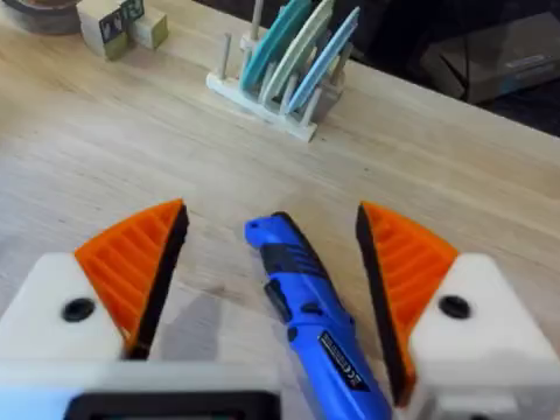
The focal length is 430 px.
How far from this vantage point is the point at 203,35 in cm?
48.9

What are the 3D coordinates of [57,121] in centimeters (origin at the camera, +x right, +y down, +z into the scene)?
(-21.8, -8.7, 40.8)

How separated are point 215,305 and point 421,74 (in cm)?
161.5

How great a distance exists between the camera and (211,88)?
45.5cm

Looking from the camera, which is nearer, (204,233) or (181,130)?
(204,233)

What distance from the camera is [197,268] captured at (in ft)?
1.22

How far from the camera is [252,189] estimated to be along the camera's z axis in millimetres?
414

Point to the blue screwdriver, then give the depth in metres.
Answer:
[305,315], 0.333 metres

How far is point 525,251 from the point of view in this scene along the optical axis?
0.44 metres

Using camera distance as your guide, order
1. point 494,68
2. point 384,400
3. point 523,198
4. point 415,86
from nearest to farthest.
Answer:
1. point 384,400
2. point 523,198
3. point 415,86
4. point 494,68

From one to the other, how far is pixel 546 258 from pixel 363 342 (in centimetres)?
21.6

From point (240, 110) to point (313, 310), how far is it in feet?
0.75

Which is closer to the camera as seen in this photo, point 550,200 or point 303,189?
point 303,189

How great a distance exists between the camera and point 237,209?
403mm

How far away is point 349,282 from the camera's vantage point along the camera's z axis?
1.284 ft

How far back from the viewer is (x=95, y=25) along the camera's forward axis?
1.333 feet

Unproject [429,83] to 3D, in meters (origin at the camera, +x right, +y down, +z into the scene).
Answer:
(0.585, -0.497, 1.701)

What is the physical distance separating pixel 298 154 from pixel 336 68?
10.2 centimetres
